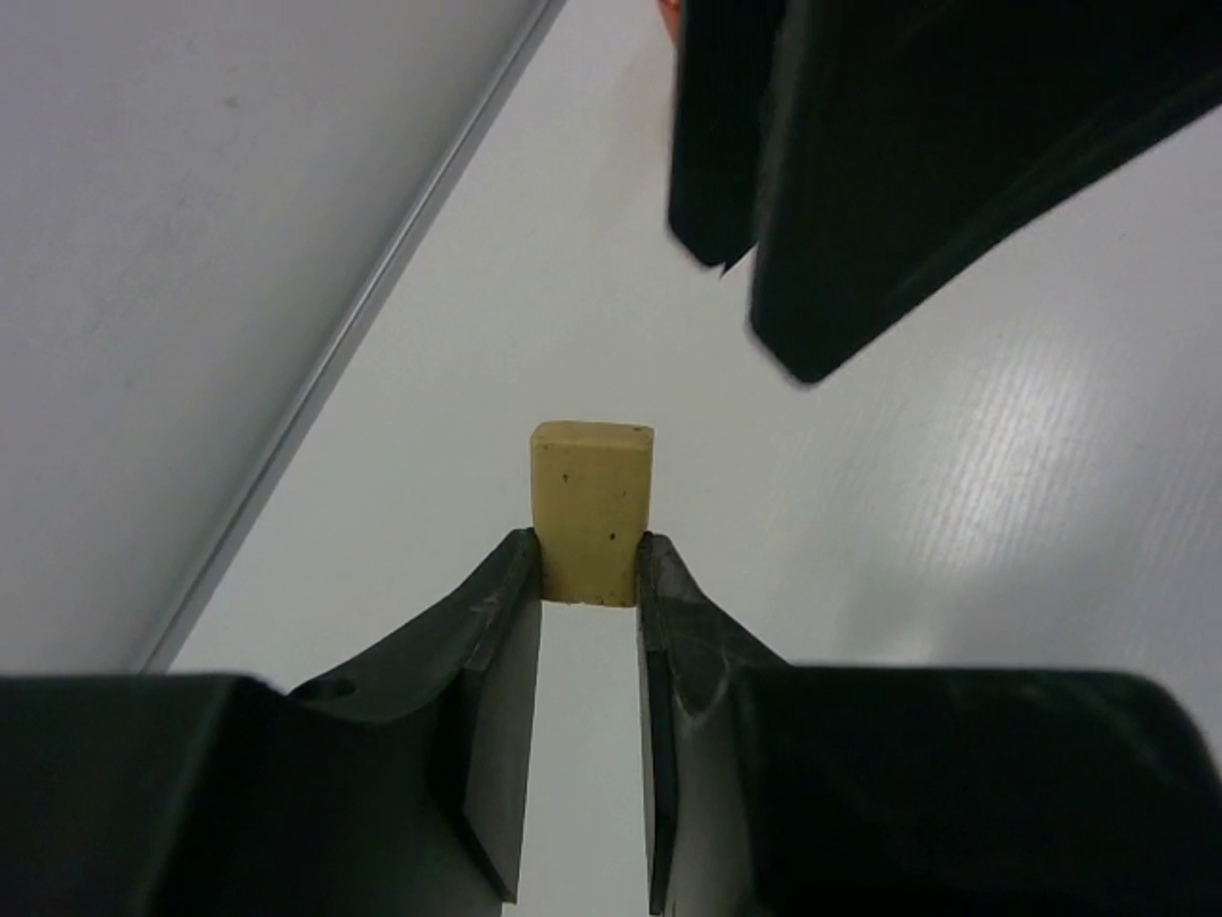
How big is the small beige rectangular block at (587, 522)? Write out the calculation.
Actual span ≈ 3.4 cm
Edges: (583, 603), (592, 423)
Apparent span = √((592 − 583)² + (603 − 423)²) = 180 px
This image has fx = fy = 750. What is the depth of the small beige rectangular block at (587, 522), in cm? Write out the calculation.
Distance = focal length × actual span ÷ apparent span = 750 × 3.4 ÷ 180 = 14.2 cm
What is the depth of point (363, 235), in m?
0.616
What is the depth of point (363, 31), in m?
0.566
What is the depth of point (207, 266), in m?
0.525
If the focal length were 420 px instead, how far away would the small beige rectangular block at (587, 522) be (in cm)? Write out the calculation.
Distance = focal length × actual span ÷ apparent span = 420 × 3.4 ÷ 180 = 7.9 cm
